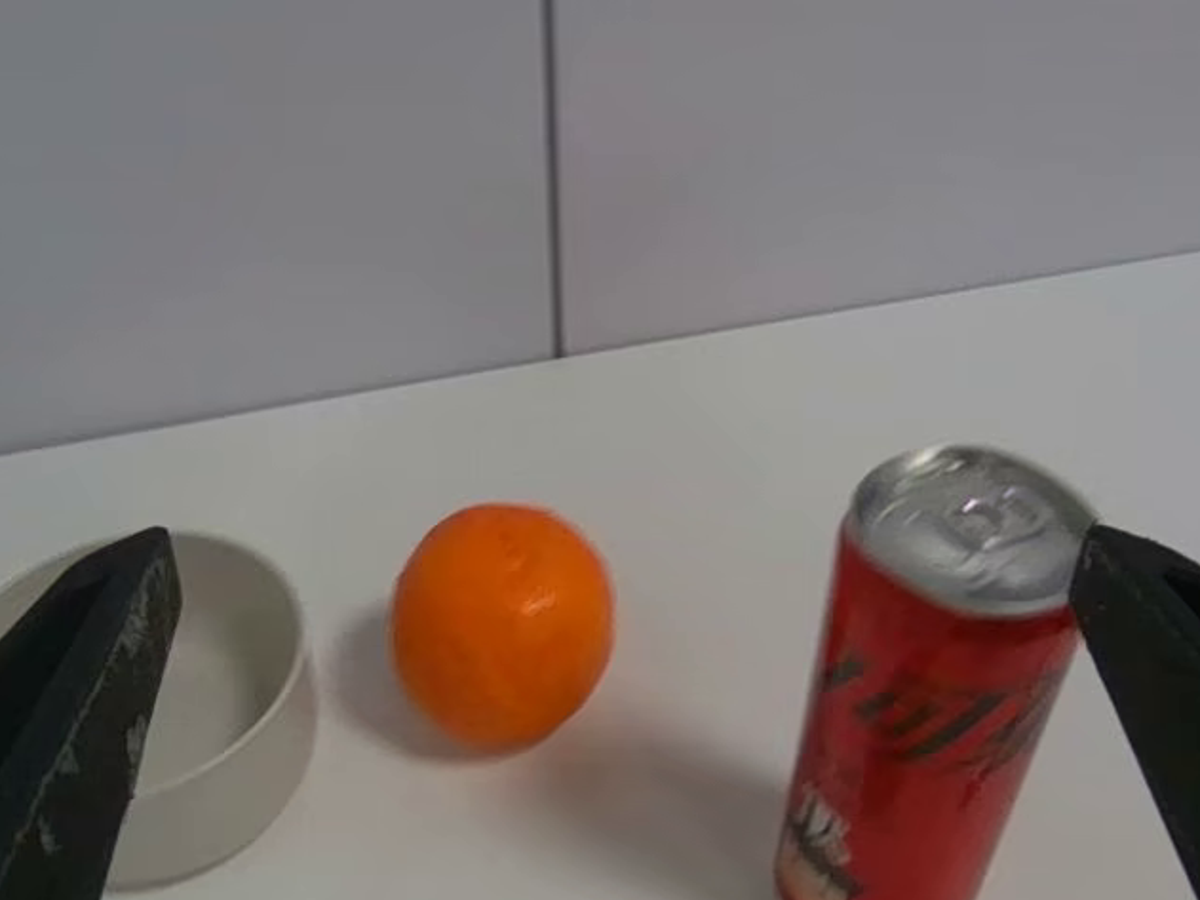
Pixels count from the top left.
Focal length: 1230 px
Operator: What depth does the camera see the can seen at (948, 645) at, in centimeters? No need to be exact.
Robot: Estimated at 25 centimeters.
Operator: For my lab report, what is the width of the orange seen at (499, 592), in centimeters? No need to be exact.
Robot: roughly 7 centimeters
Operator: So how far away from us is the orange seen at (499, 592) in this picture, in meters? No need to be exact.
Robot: Maybe 0.37 meters.
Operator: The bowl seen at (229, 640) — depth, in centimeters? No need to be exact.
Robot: 42 centimeters.
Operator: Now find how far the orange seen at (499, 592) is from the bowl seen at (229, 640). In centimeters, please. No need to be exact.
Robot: roughly 11 centimeters
